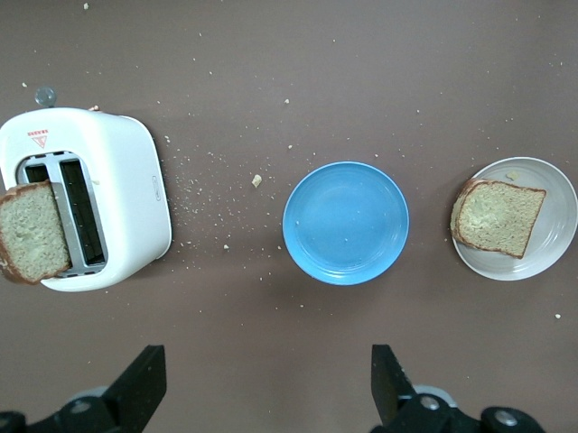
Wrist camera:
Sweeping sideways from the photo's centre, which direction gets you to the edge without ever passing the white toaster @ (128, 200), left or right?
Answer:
Right
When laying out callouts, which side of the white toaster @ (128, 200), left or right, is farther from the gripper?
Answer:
Left
